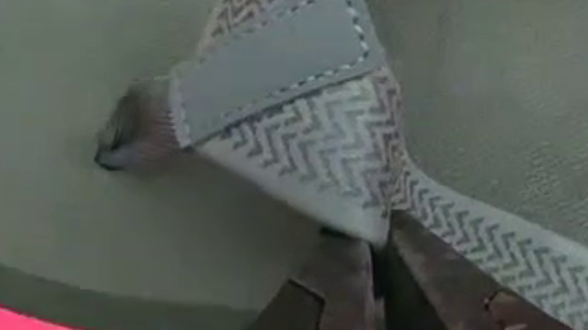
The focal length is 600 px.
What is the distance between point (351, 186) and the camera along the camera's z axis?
94mm

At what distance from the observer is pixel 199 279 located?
140mm

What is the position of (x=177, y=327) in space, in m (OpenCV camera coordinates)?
(-0.026, 0.036, 0.139)

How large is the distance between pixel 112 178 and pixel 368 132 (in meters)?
0.072

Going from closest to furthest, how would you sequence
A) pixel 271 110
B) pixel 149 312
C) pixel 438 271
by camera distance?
pixel 438 271, pixel 271 110, pixel 149 312

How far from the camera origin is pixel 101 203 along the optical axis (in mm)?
141

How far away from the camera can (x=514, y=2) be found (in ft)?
0.475

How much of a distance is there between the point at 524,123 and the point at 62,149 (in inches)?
4.31

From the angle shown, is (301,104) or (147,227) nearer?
(301,104)

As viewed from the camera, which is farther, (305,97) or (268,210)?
(268,210)

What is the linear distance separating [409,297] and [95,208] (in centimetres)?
8.6

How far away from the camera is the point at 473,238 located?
126 mm

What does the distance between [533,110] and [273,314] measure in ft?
0.328

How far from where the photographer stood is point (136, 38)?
0.470ft

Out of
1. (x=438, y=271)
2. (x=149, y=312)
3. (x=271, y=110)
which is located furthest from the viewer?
(x=149, y=312)

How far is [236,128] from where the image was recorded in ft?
0.330

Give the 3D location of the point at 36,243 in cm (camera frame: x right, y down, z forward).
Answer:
(-5.8, 1.8, 14.0)

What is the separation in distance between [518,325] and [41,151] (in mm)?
115

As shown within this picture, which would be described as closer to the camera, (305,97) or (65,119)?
(305,97)

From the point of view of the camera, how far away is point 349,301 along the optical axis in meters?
0.071

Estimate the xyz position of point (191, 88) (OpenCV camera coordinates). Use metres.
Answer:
(-0.018, -0.014, 0.105)

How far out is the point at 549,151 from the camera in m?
0.141
